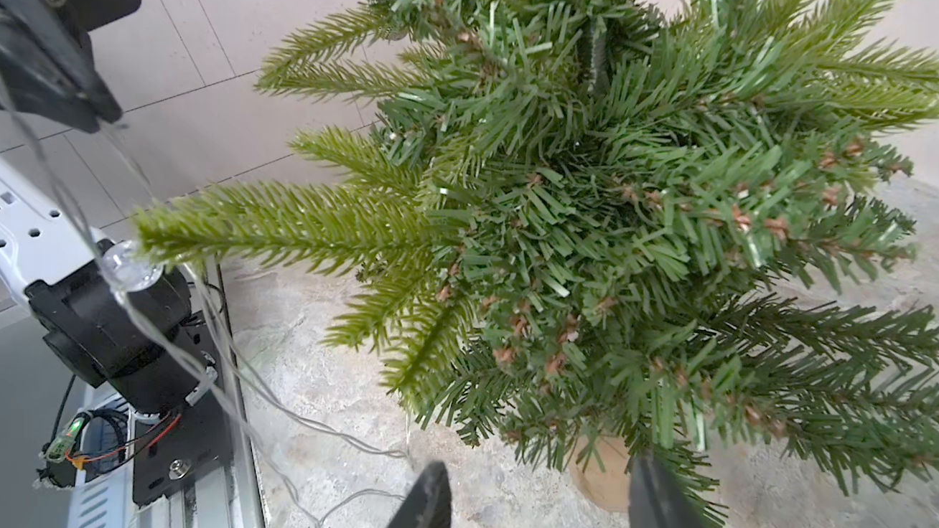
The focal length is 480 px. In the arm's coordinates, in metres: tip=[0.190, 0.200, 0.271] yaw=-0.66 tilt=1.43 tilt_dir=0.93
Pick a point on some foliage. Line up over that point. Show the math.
Foliage: pixel (612, 163)
Spot straight below the gripper: below the picture
Gap right in the picture ≈ 0.024 m
Gap up in the picture ≈ 0.097 m
Picture right, in the arm's axes = (cos(yaw), sin(yaw)) = (cos(-0.66), sin(-0.66)) = (0.790, -0.613)
Picture up, in the arm's axes = (-sin(yaw), cos(yaw)) = (0.613, 0.790)
Move = gap right × picture right + gap up × picture up = 0.024 × (0.790, -0.613) + 0.097 × (0.613, 0.790) = (0.078, 0.062) m
New position = tip + move = (0.190, 0.200) + (0.078, 0.062) = (0.268, 0.262) m
Length of the move = √(0.078² + 0.062²) = 0.100 m
Lined up to begin with (within 0.02 m)? 0.100 ≥ 0.02, so no
